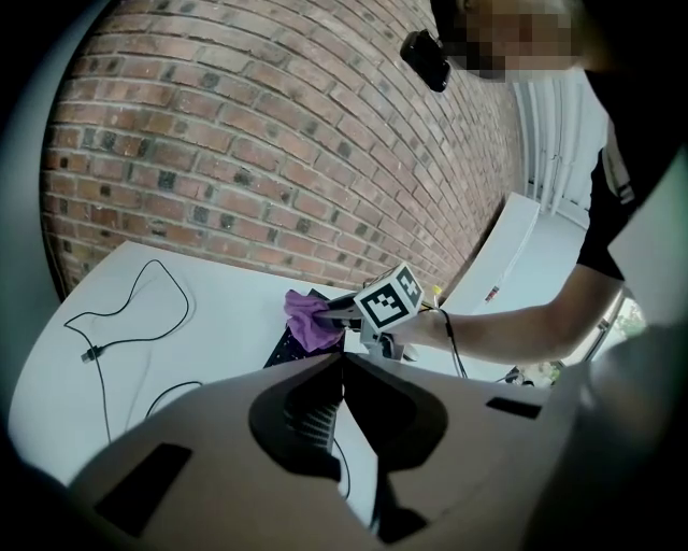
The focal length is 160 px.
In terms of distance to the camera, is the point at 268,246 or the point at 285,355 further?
the point at 268,246

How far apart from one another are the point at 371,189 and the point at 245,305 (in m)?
0.475

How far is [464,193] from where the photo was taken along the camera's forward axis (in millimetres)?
703

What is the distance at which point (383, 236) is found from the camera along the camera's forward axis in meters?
0.608

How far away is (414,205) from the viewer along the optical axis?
592 millimetres

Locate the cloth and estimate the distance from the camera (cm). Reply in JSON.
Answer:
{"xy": [310, 318], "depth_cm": 30.0}

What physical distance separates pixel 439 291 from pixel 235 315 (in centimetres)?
56.1

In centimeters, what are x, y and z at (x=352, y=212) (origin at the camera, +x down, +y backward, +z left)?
(-19.4, -49.2, -2.6)

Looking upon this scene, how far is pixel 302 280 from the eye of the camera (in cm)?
54.7

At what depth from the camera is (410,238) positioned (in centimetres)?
69.0

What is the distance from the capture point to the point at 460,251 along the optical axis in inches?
40.82

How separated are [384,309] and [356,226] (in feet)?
1.237

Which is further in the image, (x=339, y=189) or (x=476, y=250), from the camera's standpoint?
(x=476, y=250)

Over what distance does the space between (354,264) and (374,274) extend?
142mm

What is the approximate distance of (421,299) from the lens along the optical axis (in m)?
0.230

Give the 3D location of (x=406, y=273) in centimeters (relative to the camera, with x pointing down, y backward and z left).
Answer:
(0.0, -23.5, -9.5)

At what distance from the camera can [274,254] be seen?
0.451 m

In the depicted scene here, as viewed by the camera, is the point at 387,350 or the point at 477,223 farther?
the point at 477,223

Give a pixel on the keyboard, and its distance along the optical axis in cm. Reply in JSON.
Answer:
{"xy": [283, 349], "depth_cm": 24.0}
